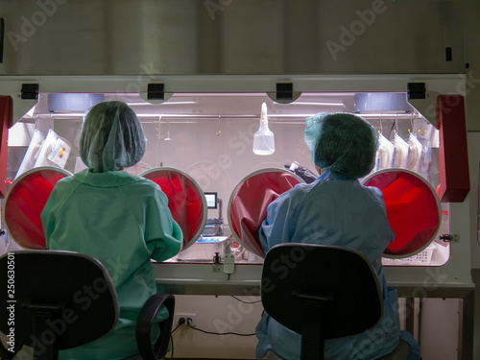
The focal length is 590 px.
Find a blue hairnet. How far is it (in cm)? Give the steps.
Location: (342, 143)
Opposite edges: (306, 124), (373, 160)
Size in pixels = sqrt((373 - 306)**2 + (160 - 124)**2) = 76 px
Actual size ~ 27.4 cm
Depth = focal length * actual size / size in pixels = 590 * 27.4 / 76 = 212.7 cm
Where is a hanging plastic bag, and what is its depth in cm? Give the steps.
Location: (31, 153)
Opposite edges: (15, 178), (40, 132)
Size in pixels = sqrt((40 - 15)**2 + (178 - 132)**2) = 52 px
Actual size ~ 24.3 cm
Depth = focal length * actual size / size in pixels = 590 * 24.3 / 52 = 275.7 cm
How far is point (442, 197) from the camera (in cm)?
227.9
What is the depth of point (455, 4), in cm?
229.9
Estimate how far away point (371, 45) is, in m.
2.304
